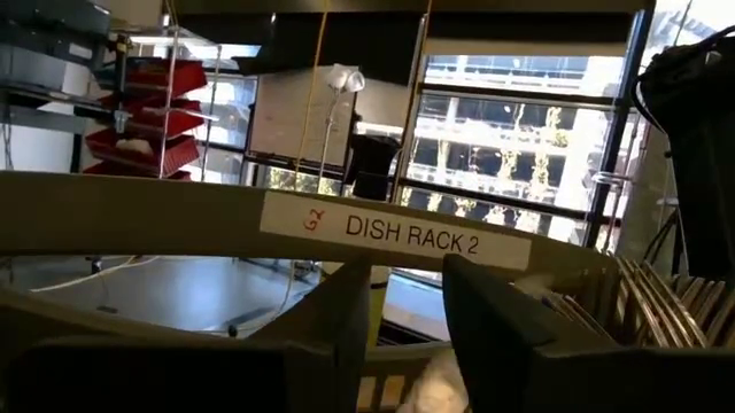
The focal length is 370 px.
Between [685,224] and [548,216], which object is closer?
[685,224]

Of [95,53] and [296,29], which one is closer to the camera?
[95,53]

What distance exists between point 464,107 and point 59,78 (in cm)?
252.4

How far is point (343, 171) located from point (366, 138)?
8.650 feet

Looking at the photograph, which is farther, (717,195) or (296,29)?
(296,29)

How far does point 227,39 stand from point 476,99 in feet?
7.357

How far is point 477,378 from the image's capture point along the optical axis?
0.078m

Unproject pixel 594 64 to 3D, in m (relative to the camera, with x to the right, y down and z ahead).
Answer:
(1.561, -1.021, 2.576)

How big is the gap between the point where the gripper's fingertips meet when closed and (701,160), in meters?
0.402

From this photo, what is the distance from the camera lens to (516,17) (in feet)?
8.830

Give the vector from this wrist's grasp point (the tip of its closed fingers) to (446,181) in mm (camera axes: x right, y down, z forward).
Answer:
(585, -247, 2839)

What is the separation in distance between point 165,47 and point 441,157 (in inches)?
94.70

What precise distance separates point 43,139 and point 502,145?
2.938 m

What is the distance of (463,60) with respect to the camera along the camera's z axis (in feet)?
9.376

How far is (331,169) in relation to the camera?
3.036 m

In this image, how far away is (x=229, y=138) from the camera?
11.061ft

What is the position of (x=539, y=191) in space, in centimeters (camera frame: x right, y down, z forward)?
(125.5, -14.6, 276.6)

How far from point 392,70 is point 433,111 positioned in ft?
1.520

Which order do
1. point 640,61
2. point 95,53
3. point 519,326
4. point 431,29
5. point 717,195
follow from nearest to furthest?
point 519,326
point 717,195
point 95,53
point 640,61
point 431,29

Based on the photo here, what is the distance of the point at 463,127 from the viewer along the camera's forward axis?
9.511 feet

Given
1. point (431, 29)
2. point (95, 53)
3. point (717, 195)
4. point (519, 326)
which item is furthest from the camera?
point (431, 29)

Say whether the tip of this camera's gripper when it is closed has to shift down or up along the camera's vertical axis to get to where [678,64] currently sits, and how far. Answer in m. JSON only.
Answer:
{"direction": "up", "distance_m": 0.167}

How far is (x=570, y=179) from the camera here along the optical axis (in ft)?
8.845

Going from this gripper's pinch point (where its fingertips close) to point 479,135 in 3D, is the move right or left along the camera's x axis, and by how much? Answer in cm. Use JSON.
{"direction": "right", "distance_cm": 82.7}

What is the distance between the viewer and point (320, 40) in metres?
3.068

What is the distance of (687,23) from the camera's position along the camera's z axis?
2.245 metres

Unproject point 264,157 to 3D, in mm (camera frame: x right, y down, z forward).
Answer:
(-936, -466, 3273)
